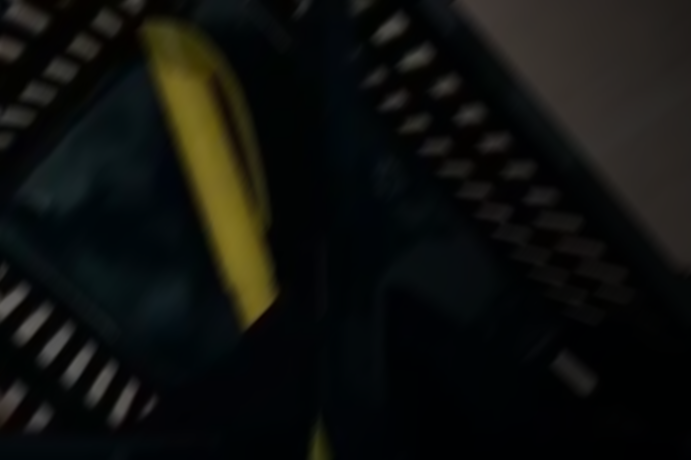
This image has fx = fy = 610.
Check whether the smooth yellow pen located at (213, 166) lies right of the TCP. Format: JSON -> {"estimate": false}
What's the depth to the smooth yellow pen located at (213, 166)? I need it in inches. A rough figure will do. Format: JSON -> {"estimate_in": 6}
